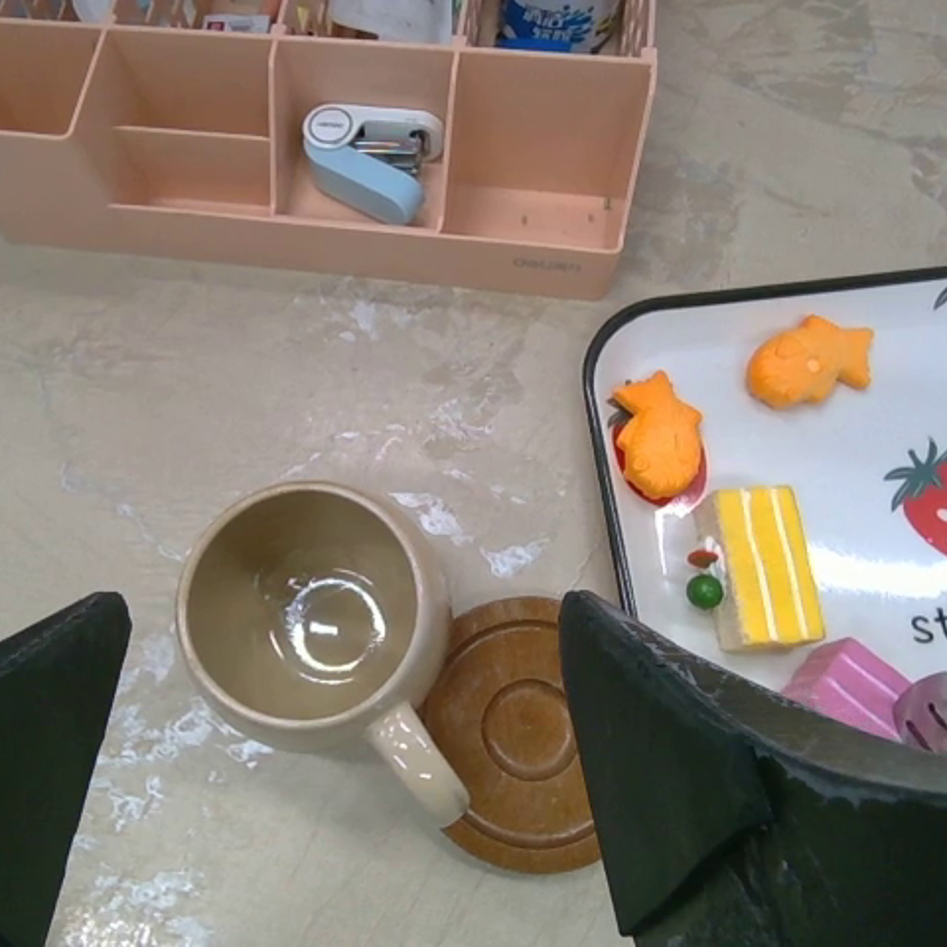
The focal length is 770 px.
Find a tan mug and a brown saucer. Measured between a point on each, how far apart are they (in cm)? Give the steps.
Tan mug: pixel (314, 616), depth ≈ 33.5 cm
Brown saucer: pixel (498, 719), depth ≈ 32.1 cm
Difference in the image plane ≈ 8.8 cm
Depth difference = 33.5 − 32.1 = 1.4 cm
Distance = √(difference in the image plane² + depth difference²) = √(8.8² + 1.4²) = 8.9 cm
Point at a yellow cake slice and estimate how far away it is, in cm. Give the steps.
Position in the image: (752, 523)
Edges: (743, 489), (774, 648)
Span in pixels = √((774 − 743)² + (648 − 489)²) = 162 px
Actual span ≈ 6.5 cm
Distance from the camera = focal length × actual span ÷ span in pixels = 770 × 6.5 ÷ 162 = 30.9 cm
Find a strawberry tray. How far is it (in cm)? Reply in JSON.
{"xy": [892, 464], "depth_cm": 34.4}
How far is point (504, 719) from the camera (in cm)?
32.1
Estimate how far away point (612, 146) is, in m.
0.362
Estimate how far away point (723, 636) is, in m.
0.319
